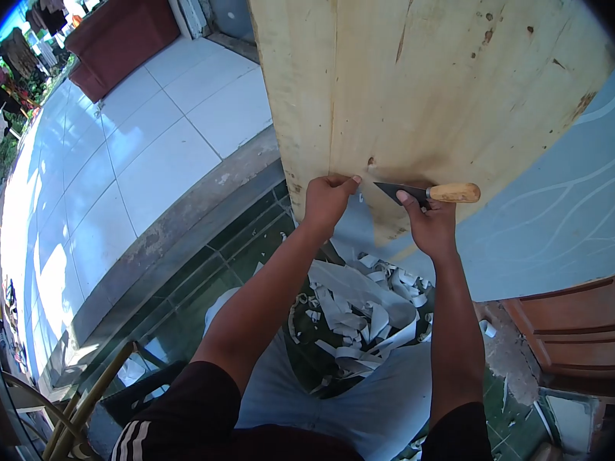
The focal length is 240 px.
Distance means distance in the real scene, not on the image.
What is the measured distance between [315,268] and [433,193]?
0.607m

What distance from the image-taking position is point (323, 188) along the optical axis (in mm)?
387

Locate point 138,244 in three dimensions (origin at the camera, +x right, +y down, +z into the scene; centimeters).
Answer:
(-57.1, 4.5, 65.5)

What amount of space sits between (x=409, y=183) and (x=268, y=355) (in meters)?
0.452

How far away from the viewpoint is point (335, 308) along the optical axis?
0.795 m

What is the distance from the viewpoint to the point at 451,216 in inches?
12.40

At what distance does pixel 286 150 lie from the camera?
449 millimetres

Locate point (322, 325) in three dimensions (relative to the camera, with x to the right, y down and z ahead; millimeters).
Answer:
(54, 328, 776)

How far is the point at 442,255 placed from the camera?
0.325 meters

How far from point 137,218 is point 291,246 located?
2.195 ft

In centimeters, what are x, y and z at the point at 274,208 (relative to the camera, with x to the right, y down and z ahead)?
(-12.8, -8.6, 92.7)

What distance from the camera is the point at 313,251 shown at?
39.1 centimetres

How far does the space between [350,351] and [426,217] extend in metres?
0.591

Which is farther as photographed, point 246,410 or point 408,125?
point 246,410

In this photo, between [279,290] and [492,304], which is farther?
[492,304]

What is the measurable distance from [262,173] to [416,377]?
2.357 feet

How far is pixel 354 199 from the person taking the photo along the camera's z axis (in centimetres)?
52.1

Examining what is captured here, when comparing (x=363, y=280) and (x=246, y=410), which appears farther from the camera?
(x=363, y=280)

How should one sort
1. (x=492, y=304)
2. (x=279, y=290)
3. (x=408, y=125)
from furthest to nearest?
1. (x=492, y=304)
2. (x=279, y=290)
3. (x=408, y=125)

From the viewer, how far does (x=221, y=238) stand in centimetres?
84.6

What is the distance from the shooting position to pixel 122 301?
61.4cm

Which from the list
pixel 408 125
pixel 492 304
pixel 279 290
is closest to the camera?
pixel 408 125

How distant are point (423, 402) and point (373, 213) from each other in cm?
46.4
